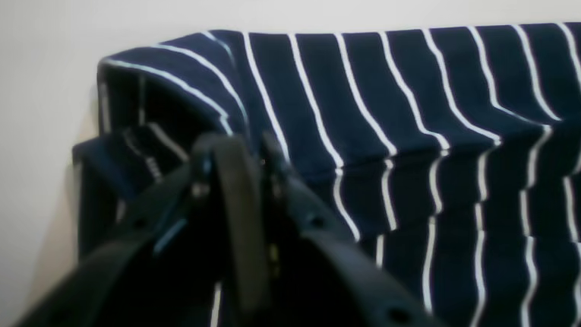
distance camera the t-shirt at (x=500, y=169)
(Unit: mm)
222
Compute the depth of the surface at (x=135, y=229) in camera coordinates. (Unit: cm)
8.1
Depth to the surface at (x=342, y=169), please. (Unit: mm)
192
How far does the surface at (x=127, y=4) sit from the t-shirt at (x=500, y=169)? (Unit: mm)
208
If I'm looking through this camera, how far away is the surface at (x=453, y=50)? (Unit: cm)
24.5
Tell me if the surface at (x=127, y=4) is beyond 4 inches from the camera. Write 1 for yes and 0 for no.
1
